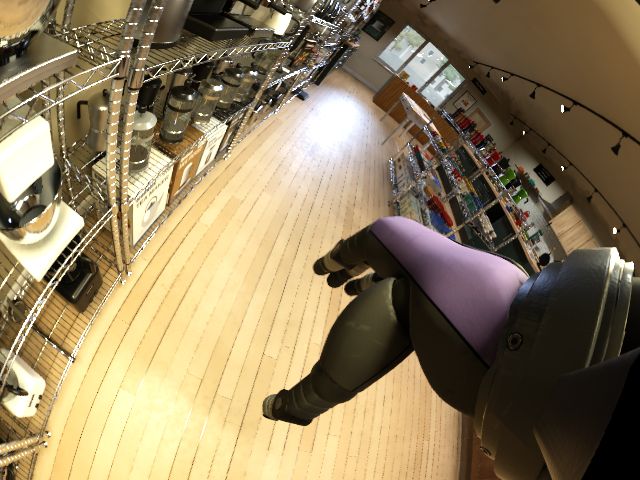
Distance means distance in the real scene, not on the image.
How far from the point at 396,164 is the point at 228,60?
2.537 metres

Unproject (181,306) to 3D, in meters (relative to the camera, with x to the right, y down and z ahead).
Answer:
(-0.606, 0.291, 0.978)

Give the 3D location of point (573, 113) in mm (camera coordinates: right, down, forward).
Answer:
(3434, -1714, 1908)

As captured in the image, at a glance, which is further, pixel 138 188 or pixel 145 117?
pixel 138 188

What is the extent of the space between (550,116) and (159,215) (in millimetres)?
5505

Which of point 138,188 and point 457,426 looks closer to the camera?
point 138,188

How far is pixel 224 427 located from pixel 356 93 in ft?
19.466

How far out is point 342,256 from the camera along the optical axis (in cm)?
16.1

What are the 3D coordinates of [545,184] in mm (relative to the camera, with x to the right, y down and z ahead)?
(5935, -1461, 4757)

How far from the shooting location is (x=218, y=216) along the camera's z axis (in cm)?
134.5

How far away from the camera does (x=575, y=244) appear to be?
3.273 metres

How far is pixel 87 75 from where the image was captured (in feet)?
1.441

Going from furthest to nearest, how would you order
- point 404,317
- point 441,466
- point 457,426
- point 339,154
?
point 339,154 → point 457,426 → point 441,466 → point 404,317

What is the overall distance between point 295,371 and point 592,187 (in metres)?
5.636

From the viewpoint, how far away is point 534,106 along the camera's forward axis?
3.218m

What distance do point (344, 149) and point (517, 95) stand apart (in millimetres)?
4549

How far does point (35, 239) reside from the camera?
0.277 m

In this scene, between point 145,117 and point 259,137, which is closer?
point 145,117

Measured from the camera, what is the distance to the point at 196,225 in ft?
4.042

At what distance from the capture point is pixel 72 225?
0.391 m

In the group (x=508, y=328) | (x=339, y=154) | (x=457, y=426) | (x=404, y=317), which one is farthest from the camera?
(x=339, y=154)

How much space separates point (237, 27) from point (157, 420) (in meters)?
1.412

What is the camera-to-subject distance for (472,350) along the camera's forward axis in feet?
0.155
